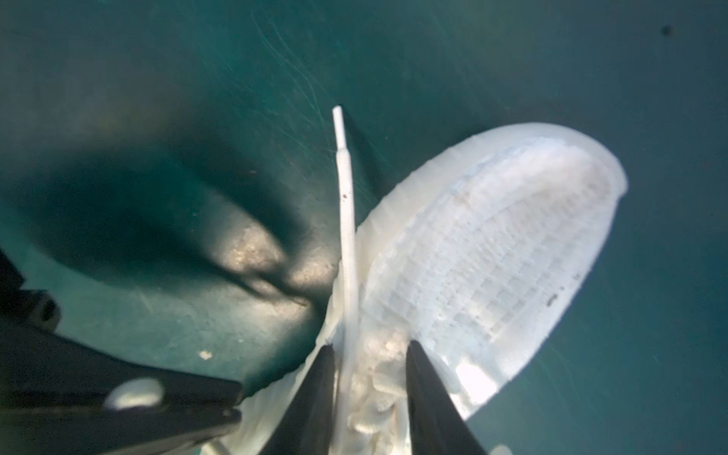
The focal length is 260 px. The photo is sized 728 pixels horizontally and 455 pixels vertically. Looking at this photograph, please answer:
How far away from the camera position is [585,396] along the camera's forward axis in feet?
0.506

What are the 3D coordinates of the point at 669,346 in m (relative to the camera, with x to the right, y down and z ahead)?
(0.167, 0.061, 0.143)

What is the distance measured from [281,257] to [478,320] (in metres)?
0.087

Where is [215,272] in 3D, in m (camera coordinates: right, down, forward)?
(-0.069, 0.019, 0.123)

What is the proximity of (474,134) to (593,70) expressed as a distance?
0.050 m

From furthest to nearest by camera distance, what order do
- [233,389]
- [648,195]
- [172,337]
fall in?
[172,337] > [648,195] > [233,389]

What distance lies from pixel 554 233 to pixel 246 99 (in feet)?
0.420

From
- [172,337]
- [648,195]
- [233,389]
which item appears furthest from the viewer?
[172,337]

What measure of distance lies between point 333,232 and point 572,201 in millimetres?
94

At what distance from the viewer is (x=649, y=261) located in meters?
0.125

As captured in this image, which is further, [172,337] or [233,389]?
[172,337]

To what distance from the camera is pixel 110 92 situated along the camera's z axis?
97mm

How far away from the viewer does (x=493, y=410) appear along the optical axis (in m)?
0.156

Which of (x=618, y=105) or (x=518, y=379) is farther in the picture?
(x=518, y=379)

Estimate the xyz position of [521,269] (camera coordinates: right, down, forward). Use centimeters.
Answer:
(6.1, 1.5, 10.1)

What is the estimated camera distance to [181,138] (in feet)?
0.336

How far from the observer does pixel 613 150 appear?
0.106 m

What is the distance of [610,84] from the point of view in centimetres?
9.7

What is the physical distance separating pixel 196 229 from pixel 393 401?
4.11 inches

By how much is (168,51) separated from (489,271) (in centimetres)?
14.2

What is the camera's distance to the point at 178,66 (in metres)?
0.094

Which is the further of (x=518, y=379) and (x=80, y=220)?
(x=518, y=379)

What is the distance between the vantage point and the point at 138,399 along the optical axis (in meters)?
0.071
